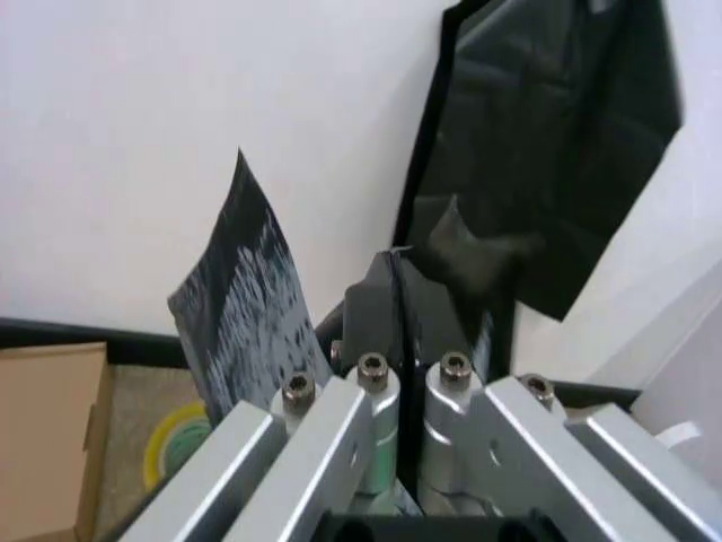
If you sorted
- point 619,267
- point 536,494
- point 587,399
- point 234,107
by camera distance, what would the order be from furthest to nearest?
point 587,399
point 619,267
point 234,107
point 536,494

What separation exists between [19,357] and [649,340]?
1009 millimetres

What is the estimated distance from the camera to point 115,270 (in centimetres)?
47.1

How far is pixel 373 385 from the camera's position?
9.1 cm

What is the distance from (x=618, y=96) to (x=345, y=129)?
0.314 metres

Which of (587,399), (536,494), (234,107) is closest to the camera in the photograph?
(536,494)

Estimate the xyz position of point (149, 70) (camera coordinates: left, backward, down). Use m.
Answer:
(0.215, -0.370, -0.155)

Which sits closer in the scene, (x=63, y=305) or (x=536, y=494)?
(x=536, y=494)

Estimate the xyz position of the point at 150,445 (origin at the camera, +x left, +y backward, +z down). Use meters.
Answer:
(0.257, -0.446, 0.157)

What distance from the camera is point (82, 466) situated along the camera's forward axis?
396 mm

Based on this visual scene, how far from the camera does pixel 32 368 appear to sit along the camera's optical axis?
1.455 feet

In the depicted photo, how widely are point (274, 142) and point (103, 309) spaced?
0.993 feet

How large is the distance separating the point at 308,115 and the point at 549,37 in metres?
0.265

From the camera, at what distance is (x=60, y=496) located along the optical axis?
0.375m

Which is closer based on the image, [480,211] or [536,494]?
[536,494]

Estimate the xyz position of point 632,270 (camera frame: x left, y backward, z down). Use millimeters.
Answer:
(-451, -608, -4)

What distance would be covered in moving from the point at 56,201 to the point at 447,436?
50.5 centimetres

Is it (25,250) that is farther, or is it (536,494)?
(25,250)

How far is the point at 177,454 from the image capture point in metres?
0.466

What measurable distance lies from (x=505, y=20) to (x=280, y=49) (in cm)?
23.0

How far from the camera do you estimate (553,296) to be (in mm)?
546

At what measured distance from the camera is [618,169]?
45.6cm

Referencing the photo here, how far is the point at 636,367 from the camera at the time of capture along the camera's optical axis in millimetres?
743
